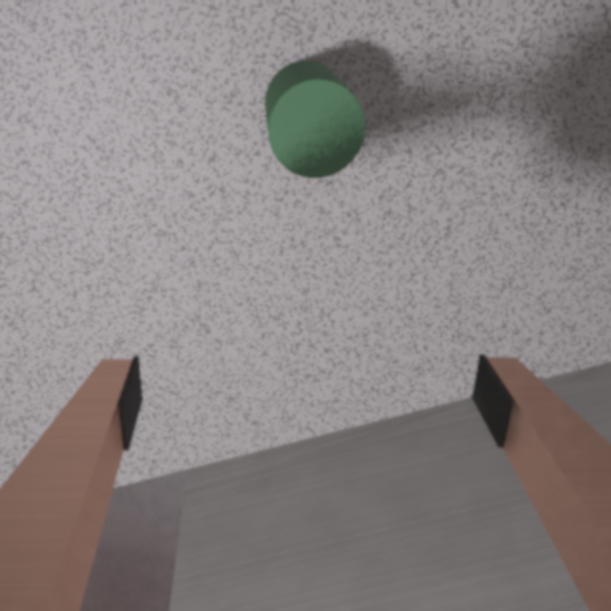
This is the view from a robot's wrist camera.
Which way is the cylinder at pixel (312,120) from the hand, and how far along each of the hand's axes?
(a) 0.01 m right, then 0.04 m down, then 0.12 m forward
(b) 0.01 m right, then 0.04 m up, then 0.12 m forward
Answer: b
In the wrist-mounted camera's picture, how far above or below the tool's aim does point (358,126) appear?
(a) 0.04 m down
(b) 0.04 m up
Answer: b
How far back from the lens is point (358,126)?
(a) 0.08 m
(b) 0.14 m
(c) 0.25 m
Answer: c
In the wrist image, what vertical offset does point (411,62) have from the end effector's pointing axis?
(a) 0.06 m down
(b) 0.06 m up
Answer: b
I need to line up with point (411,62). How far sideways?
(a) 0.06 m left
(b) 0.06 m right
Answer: b
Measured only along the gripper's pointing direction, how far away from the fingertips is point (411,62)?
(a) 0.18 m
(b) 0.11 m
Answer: a
